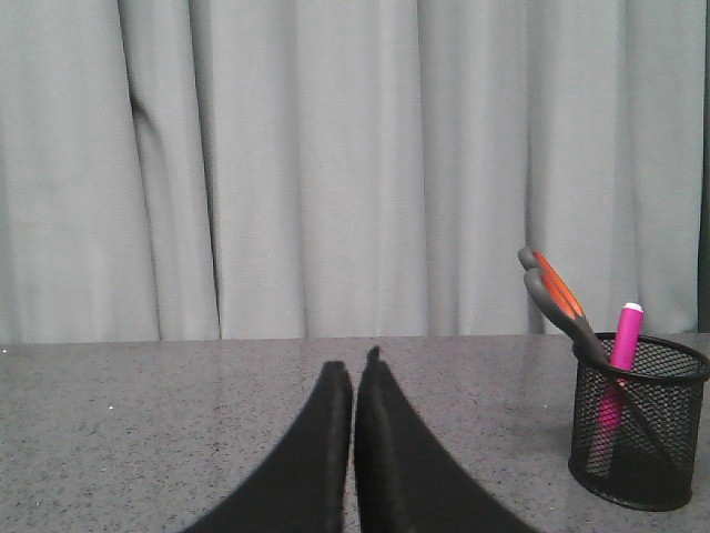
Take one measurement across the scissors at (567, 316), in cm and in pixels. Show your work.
Actual span ≈ 9.9 cm
Opposite edges: (519, 251), (605, 366)
Span in pixels = √((605 - 519)² + (366 - 251)²) = 144 px
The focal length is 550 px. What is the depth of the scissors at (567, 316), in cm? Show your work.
Distance = focal length × actual span / span in pixels = 550 × 9.9 / 144 = 37.8 cm
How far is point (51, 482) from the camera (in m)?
0.40
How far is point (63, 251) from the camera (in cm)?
64.8
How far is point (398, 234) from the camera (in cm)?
66.9
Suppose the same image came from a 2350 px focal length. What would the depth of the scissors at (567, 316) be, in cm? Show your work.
Distance = focal length × actual span / span in pixels = 2350 × 9.9 / 144 = 161.6 cm
